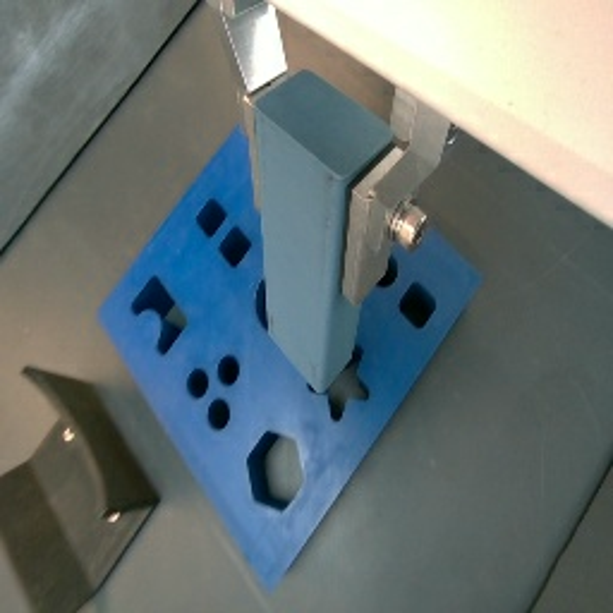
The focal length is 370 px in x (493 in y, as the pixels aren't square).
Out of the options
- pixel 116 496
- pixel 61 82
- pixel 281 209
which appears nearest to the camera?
pixel 281 209

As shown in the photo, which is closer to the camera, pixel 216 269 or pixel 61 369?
pixel 216 269

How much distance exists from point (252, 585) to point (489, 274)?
282mm

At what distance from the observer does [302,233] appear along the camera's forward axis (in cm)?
13.4

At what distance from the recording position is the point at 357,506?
0.996ft

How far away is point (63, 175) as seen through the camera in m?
0.43

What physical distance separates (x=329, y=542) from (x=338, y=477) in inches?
2.54

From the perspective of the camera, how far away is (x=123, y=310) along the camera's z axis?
0.33 meters

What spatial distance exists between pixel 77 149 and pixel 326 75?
0.29 meters

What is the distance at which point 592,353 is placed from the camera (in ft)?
0.97

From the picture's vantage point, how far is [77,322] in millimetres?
389

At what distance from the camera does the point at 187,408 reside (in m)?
0.29

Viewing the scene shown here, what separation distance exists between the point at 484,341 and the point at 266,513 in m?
0.21

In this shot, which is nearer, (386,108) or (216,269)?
(216,269)

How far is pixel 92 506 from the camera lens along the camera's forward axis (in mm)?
337

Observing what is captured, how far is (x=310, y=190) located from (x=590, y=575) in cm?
28.6

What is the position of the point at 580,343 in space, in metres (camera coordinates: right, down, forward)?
(0.228, 0.023, 0.300)

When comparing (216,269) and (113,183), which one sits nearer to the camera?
(216,269)

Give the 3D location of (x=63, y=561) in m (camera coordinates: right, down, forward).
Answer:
(-0.206, 0.167, 0.323)

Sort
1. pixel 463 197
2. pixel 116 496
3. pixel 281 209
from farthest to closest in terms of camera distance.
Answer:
pixel 463 197, pixel 116 496, pixel 281 209

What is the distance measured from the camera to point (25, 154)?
414 mm

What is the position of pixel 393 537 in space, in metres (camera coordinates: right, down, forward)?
(0.075, 0.137, 0.294)

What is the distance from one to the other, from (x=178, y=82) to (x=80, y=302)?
218 millimetres
